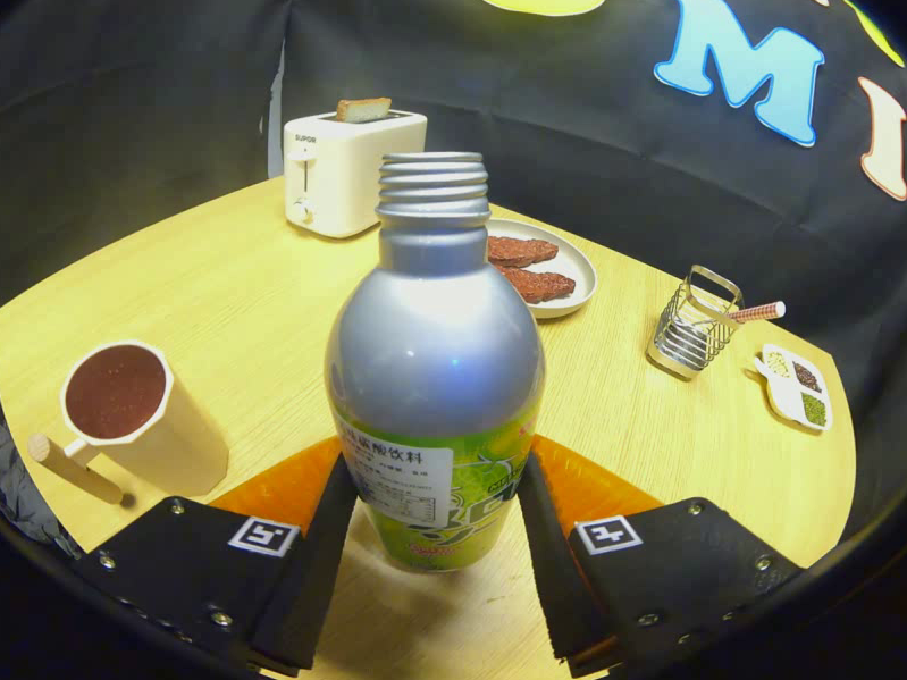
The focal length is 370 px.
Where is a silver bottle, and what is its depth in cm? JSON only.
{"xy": [436, 359], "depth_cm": 8.1}
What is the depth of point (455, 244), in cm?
8.5
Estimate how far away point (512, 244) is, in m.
0.461
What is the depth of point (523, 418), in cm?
9.3
